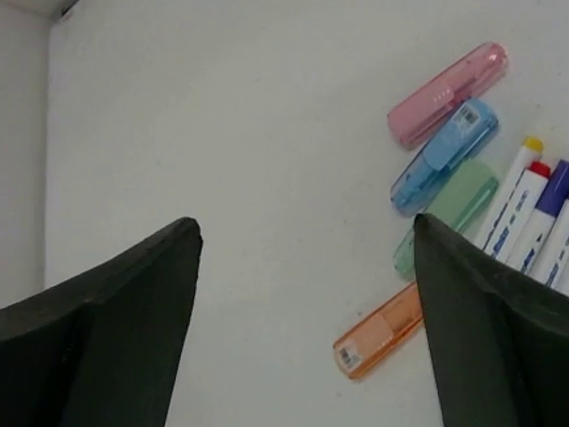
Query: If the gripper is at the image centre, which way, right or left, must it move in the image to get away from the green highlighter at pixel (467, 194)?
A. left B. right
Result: A.
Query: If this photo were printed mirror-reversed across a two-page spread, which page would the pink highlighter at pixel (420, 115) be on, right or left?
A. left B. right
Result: A.
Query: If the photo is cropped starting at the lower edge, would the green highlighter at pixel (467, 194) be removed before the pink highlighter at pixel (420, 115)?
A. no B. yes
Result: B.
